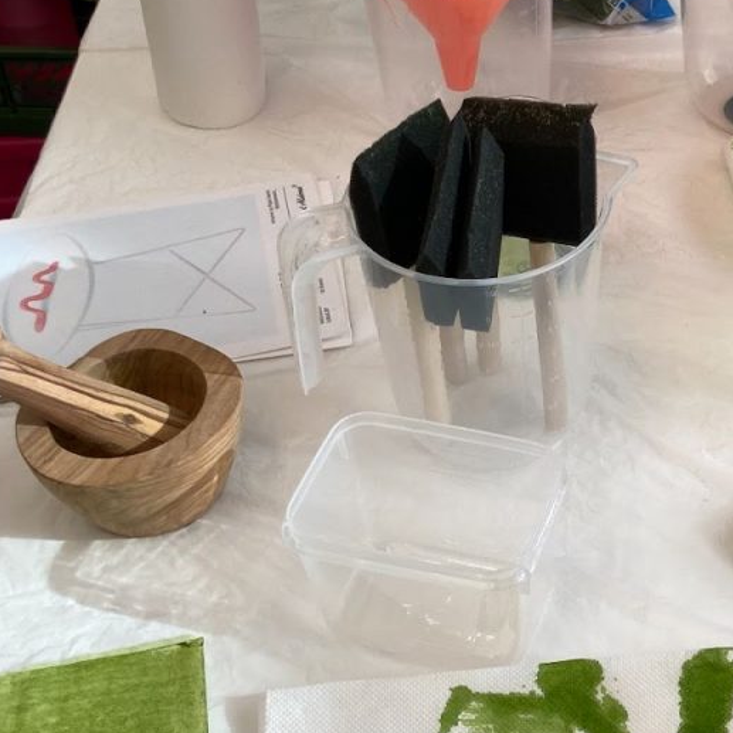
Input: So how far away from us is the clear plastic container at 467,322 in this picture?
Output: Roughly 101.9 cm.
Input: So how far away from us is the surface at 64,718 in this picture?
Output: Roughly 95.2 cm.
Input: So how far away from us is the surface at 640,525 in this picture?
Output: Roughly 103.1 cm.
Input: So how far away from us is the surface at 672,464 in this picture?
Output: Roughly 106.0 cm.
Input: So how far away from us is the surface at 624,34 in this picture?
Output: Roughly 136.9 cm.
